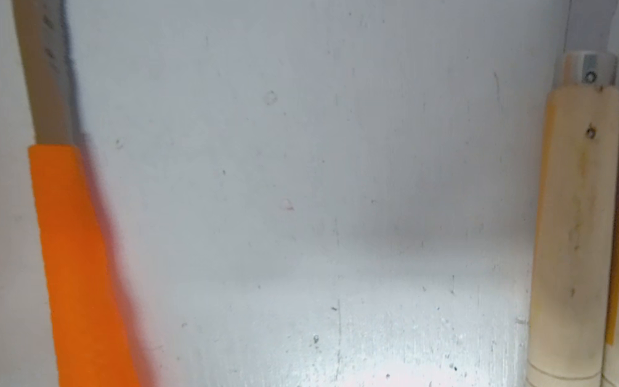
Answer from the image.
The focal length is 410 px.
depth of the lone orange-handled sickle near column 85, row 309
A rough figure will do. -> 15 cm, roughly.
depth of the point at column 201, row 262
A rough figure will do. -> 15 cm, roughly.
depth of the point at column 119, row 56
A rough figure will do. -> 15 cm, roughly.
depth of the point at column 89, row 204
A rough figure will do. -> 16 cm, roughly.
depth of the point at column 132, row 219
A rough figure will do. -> 16 cm, roughly.
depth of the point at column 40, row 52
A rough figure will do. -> 16 cm, roughly.
